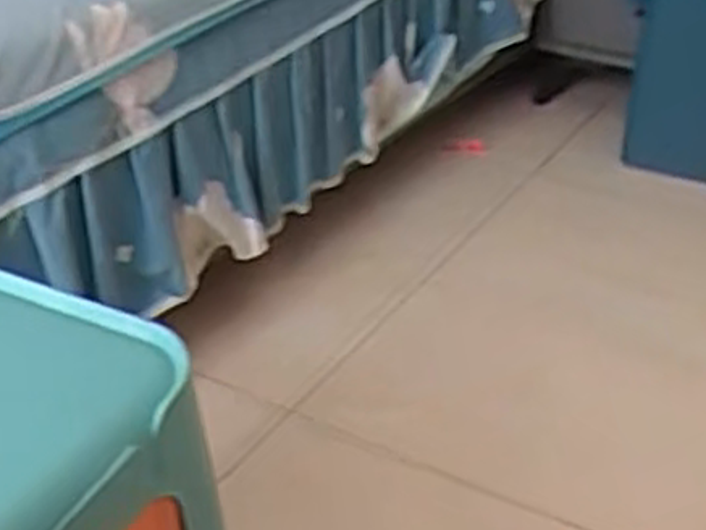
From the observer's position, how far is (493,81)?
181.6 centimetres

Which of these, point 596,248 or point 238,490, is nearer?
point 238,490

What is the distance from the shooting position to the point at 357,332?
1359 millimetres

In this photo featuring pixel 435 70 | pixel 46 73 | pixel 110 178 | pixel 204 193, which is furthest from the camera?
pixel 435 70

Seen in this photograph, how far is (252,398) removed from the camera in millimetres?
1233

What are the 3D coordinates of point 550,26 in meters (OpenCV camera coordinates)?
(0.309, -0.376, 1.785)

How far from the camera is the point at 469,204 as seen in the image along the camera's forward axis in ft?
5.41

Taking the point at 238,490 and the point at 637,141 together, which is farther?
the point at 637,141

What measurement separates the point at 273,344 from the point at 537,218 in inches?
20.20

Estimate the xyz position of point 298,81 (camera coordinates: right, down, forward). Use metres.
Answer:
(-0.066, -0.217, 1.305)

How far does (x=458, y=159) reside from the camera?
68.93 inches

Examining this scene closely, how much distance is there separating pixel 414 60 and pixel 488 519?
65.7 centimetres

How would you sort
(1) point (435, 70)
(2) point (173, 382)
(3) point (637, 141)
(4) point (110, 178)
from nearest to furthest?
1. (2) point (173, 382)
2. (4) point (110, 178)
3. (1) point (435, 70)
4. (3) point (637, 141)

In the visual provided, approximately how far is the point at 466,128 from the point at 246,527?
903mm

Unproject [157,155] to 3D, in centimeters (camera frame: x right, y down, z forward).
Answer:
(-20.3, -11.3, 112.7)

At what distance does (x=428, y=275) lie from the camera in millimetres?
1470

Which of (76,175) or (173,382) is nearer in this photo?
(173,382)

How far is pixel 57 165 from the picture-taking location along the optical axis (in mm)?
1003

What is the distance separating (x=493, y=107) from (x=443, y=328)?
1.836 ft

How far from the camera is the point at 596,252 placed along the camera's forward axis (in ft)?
5.20

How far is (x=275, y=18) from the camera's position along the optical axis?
123.4cm

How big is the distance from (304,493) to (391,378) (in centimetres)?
22.0

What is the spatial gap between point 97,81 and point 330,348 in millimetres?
459
